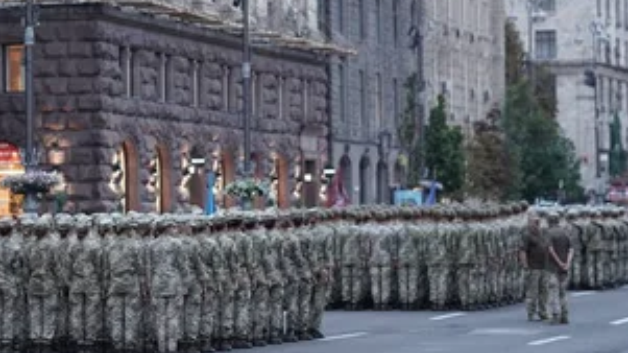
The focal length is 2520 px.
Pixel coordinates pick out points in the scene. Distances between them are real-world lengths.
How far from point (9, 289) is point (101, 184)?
107 feet

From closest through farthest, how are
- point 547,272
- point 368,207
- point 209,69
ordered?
point 547,272, point 368,207, point 209,69

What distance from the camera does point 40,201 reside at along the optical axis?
59.0 metres

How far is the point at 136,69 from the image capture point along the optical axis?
223 ft

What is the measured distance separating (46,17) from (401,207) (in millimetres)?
18935

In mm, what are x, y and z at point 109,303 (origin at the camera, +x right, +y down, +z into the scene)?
(-2566, 1597, 31579)

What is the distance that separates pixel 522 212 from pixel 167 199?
2012 centimetres

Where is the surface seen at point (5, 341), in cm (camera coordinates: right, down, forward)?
(-393, 210, 3197)

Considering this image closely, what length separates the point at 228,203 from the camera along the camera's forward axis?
74020 mm

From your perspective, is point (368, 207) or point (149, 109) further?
point (149, 109)

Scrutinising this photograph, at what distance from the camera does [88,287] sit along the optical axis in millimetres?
31654

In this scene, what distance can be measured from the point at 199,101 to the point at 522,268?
25.4 m

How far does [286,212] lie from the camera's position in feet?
119

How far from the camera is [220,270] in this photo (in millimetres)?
32776

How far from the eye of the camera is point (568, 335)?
36602mm

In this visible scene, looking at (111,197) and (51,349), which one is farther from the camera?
(111,197)

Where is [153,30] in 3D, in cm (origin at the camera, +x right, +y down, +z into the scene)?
(-440, -400, 6899)

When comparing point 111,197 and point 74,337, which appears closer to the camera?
point 74,337

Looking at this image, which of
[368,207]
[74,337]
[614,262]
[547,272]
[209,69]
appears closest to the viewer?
[74,337]

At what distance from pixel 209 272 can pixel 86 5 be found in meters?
32.5

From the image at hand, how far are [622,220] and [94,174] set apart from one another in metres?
13.7

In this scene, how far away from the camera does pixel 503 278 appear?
4852cm

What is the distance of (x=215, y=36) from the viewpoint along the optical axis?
74346mm
